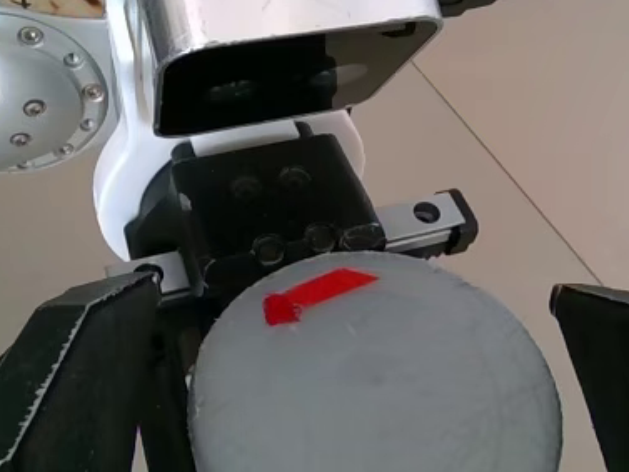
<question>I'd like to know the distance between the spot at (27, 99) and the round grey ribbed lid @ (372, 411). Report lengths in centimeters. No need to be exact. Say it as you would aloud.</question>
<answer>thirteen centimetres</answer>
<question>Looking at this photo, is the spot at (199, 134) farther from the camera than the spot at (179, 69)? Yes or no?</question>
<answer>yes</answer>
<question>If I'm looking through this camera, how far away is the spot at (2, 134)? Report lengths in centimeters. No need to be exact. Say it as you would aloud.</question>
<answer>seventeen centimetres</answer>
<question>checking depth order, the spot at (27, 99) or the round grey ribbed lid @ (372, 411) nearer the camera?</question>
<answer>the round grey ribbed lid @ (372, 411)</answer>
